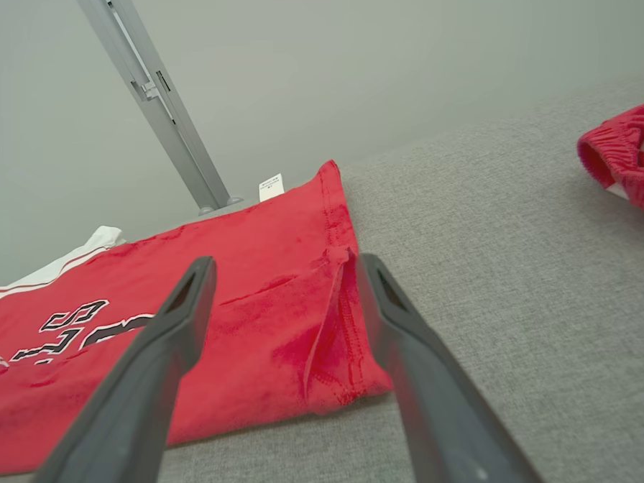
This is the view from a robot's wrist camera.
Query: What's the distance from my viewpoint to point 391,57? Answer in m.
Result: 0.595 metres
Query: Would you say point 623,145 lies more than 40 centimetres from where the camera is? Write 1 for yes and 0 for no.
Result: 0
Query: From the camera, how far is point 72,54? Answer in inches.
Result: 20.8 inches
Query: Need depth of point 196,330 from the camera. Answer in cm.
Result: 8.3 centimetres
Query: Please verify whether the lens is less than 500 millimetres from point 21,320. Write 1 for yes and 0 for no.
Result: 1
